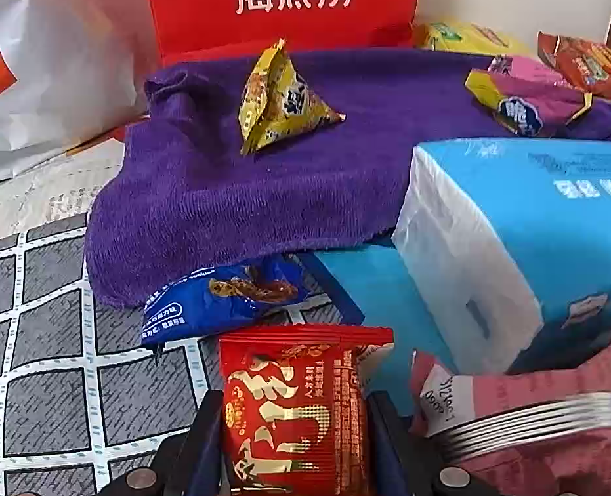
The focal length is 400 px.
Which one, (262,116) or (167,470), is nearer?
(167,470)

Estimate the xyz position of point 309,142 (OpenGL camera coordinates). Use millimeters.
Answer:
(3, 68, -253)

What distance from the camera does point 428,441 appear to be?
3.29 inches

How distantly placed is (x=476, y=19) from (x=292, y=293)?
0.477 meters

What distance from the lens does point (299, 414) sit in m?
0.096

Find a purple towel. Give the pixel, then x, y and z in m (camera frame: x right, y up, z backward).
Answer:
(238, 191), at (-0.026, 0.022, -0.156)

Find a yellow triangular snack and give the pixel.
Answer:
(281, 100)

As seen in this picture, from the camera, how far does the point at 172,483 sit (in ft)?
0.220

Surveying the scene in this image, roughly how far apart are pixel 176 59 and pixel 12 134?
144 mm

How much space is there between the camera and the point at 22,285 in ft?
0.534

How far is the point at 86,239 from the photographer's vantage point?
0.517ft

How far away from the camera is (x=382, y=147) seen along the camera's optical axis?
24.8 cm

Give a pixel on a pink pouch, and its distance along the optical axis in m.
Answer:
[553,428], 0.072 m

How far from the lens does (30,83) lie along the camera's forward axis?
224mm

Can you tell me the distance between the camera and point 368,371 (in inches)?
4.52

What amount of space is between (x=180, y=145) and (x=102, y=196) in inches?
1.75

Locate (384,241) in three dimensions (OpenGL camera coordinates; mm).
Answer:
(36, 3, -185)

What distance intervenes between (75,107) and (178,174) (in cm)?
17.8

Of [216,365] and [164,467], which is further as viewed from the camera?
[216,365]

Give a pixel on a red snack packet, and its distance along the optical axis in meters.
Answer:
[300,428], 0.094 meters

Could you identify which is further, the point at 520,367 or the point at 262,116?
the point at 262,116
